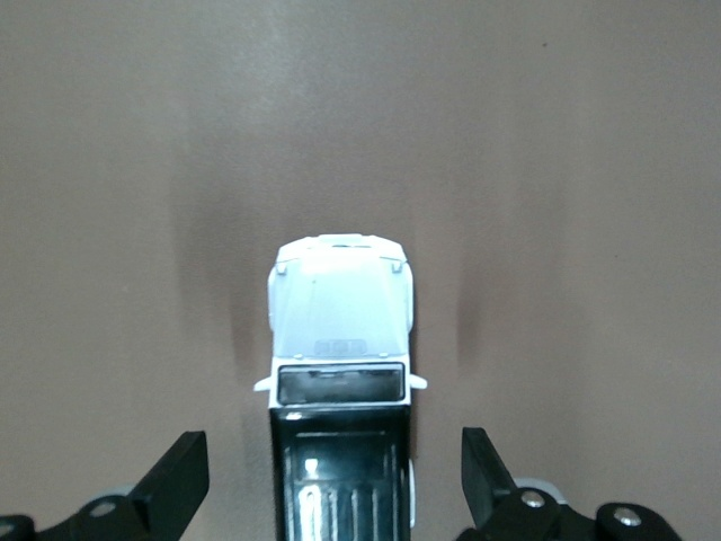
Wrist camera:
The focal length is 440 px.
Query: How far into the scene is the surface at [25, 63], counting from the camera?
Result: The distance from the camera to the surface at [25, 63] is 6.5 inches.
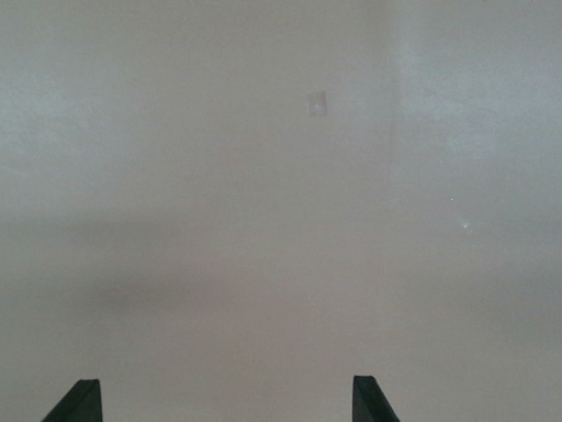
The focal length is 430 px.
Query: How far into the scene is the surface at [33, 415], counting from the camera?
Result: The distance from the camera to the surface at [33, 415] is 23.0 inches.
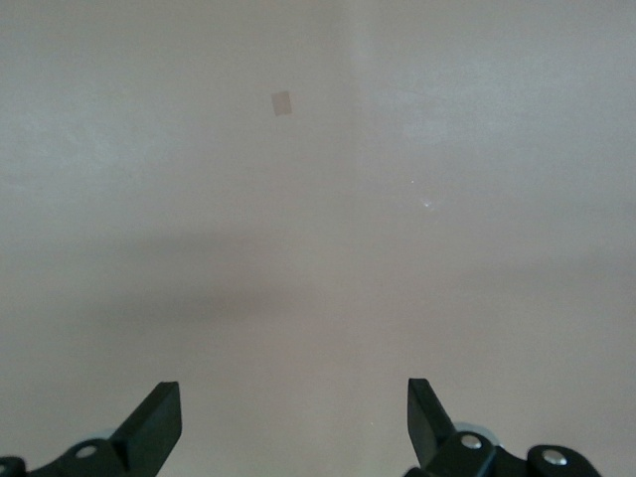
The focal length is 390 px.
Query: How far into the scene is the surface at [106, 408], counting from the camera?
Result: The distance from the camera to the surface at [106, 408] is 24.3 inches.
